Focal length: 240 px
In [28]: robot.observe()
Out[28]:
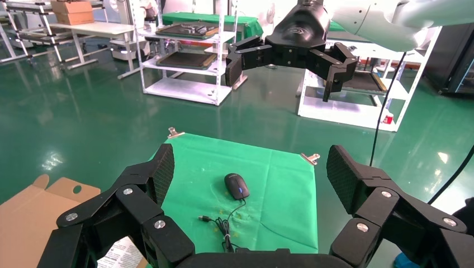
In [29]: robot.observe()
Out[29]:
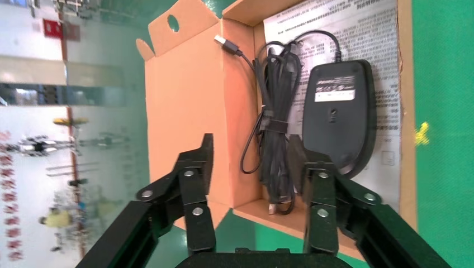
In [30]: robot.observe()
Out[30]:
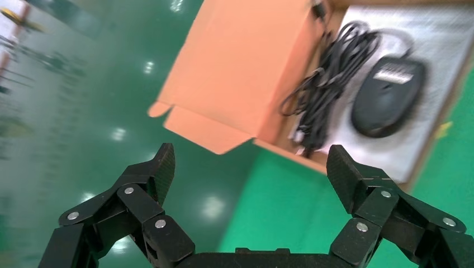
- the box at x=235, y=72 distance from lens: 33.7cm.
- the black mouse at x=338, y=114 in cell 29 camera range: 18.8cm.
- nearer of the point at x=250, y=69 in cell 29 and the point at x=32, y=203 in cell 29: The point at x=250, y=69 in cell 29.
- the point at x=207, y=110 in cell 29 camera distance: 28.6cm.
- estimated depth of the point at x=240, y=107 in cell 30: 31.8cm.
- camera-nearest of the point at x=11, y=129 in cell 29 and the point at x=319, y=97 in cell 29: The point at x=319, y=97 in cell 29.
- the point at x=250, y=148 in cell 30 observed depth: 36.4cm.
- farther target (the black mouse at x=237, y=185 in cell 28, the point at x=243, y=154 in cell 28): The point at x=243, y=154 in cell 28.
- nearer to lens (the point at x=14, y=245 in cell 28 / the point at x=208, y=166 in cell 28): The point at x=14, y=245 in cell 28.
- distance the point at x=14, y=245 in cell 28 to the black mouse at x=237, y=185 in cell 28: 55.1cm.
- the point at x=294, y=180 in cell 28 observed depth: 79.7cm.
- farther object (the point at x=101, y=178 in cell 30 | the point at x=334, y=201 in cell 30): The point at x=101, y=178 in cell 30.
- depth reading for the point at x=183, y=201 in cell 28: 70.2cm.
